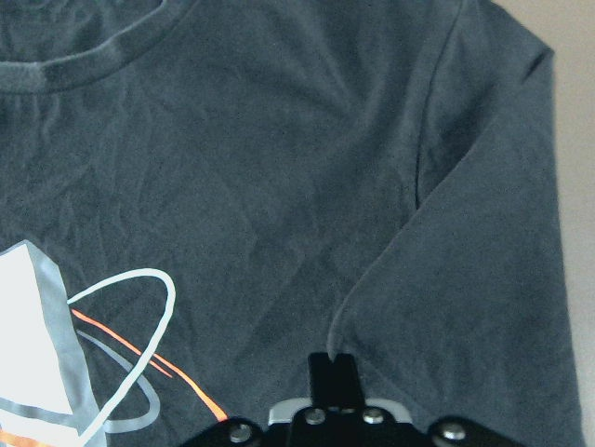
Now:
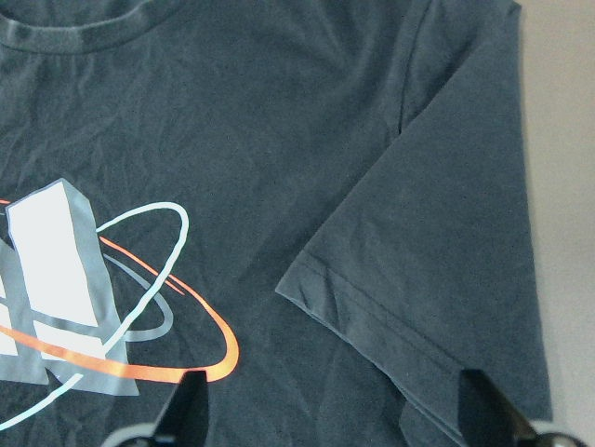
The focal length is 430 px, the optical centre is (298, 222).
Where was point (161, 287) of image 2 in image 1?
[145, 368]
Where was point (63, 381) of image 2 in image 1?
out of view
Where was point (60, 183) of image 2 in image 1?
[24, 246]
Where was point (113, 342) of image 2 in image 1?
[91, 433]
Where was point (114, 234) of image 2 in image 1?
[89, 306]
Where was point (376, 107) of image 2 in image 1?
[389, 159]
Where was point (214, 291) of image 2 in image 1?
[206, 372]
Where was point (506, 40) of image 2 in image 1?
[534, 84]
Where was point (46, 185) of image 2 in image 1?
[8, 248]
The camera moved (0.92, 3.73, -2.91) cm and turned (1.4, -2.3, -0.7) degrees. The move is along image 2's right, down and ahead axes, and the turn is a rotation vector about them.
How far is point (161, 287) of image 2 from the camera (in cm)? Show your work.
Same point in image 1: (145, 368)
Lens distortion: small
With the camera's turn undone = (145, 368) rotated by (-1.4, 2.3, 0.7) degrees = (161, 376)
Shift in y = 376 − 287 = 89 px
Pixels from centre = 376 − 222 = 154 px
Depth = (focal length × move down − pixels from centre × move ahead) / shift = (430 × 3.73 − 154 × (-2.91)) / 89 = (1603.9 − (-448.14)) / 89 = 2052.04 / 89 = 23.1 cm
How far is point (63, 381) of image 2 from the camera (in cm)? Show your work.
Same point in image 1: out of view, so can't triangulate
Depth ≈ 22.8 cm
